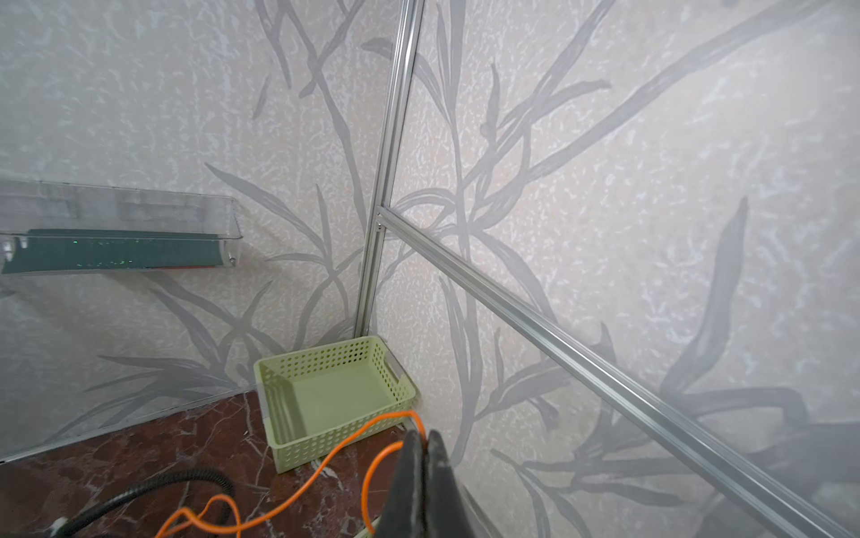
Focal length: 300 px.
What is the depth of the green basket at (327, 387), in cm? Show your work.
Physical span ≈ 21.4 cm
Edge pixels: (319, 346), (347, 436)
Span in pixels = √((347 - 319)² + (436 - 346)²) = 94 px
Depth = focal length · physical span / span in pixels = 300 · 21.4 / 94 = 68.3 cm
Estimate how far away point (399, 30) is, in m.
0.581
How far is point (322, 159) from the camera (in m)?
0.616
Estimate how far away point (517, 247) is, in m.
0.462
